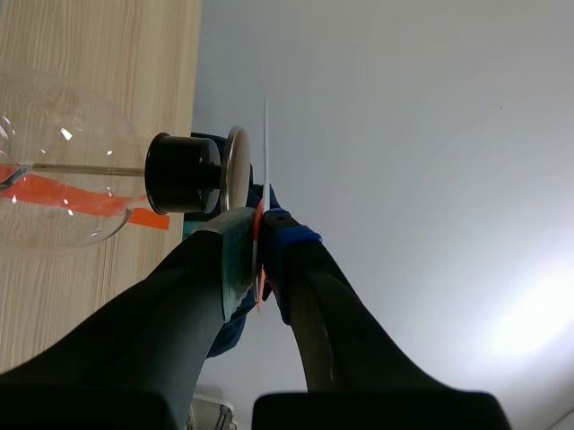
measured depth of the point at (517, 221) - 1139 mm
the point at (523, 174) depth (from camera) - 1046 mm
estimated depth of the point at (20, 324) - 231 mm
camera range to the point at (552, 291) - 1312 mm
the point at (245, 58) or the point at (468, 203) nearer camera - The point at (245, 58)
